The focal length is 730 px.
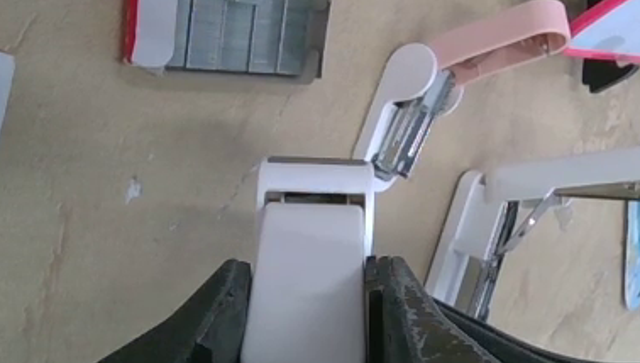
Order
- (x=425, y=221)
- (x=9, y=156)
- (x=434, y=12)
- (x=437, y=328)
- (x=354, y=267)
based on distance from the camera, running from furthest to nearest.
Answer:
(x=425, y=221), (x=434, y=12), (x=9, y=156), (x=354, y=267), (x=437, y=328)

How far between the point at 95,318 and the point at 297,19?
124 millimetres

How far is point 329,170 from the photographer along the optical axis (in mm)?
168

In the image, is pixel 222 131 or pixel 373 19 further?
pixel 373 19

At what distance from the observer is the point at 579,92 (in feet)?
1.535

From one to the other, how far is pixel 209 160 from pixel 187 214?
2.1cm

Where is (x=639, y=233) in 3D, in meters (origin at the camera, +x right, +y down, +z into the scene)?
(0.273, 0.044, 0.610)

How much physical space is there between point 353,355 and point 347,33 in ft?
0.635

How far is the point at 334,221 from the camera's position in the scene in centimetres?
15.4

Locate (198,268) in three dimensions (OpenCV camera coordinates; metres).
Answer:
(-0.044, 0.032, 0.272)

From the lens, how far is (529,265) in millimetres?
477

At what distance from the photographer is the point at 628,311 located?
652 mm

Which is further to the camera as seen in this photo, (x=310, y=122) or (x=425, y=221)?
(x=425, y=221)

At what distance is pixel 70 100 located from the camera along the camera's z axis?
21.9cm

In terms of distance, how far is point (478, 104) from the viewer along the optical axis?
0.382 m

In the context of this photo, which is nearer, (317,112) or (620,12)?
(317,112)

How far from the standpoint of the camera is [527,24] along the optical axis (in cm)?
28.1

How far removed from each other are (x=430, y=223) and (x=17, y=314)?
0.700ft

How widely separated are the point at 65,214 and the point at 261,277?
0.361ft

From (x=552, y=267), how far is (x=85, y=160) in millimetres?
371

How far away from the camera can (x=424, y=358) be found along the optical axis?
9.2 cm

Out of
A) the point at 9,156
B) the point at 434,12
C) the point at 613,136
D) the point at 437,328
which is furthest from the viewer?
the point at 613,136

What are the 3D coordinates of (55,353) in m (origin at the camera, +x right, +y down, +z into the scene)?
(-0.084, 0.054, 0.237)
